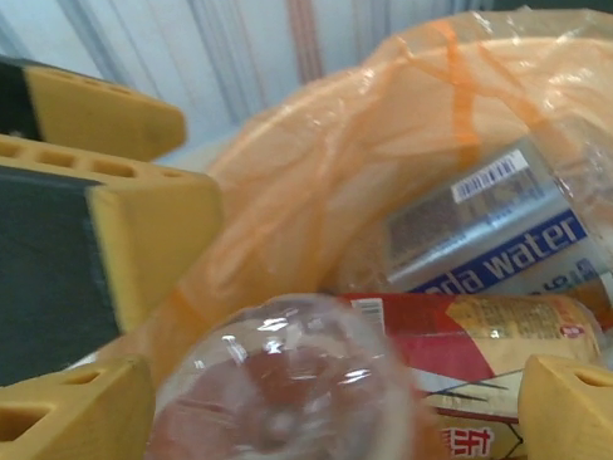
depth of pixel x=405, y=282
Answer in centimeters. 21.0
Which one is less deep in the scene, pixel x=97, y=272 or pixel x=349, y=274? pixel x=97, y=272
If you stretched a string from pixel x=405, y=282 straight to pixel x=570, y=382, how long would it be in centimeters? 13.4
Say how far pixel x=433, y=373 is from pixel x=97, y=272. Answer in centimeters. 10.4
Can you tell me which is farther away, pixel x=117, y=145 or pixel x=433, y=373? pixel x=117, y=145
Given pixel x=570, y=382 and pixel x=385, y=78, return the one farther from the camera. pixel x=385, y=78
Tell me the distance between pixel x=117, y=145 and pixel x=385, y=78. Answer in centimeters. 11.3
